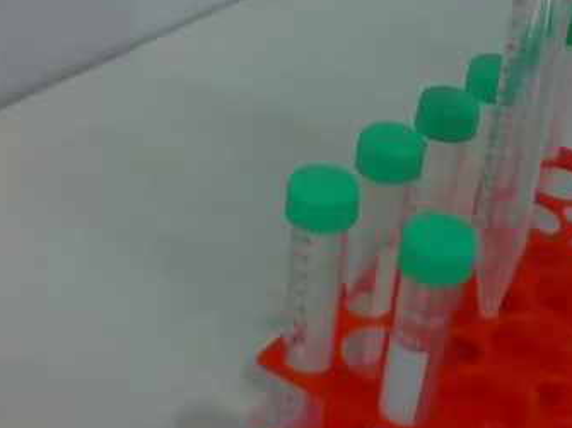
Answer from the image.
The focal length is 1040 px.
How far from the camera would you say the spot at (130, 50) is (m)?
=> 0.60 meters.
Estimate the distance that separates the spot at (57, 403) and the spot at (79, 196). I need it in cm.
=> 13 centimeters.
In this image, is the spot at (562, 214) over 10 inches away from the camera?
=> Yes.
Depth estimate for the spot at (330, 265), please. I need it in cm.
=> 28 centimeters.
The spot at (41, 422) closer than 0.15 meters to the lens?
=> No.
